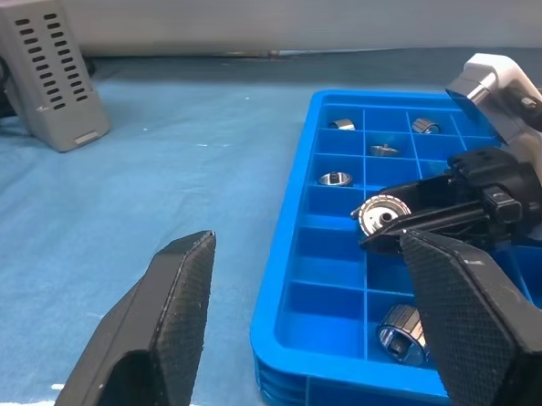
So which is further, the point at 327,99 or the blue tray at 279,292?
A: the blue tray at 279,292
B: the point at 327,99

B

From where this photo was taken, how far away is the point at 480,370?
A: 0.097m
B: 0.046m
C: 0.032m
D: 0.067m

D

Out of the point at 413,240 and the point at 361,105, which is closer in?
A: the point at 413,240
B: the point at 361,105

A

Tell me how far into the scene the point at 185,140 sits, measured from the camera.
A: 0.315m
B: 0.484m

B

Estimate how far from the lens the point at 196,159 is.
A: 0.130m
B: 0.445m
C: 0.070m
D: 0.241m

B

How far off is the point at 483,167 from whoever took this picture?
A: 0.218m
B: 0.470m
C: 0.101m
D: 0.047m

A

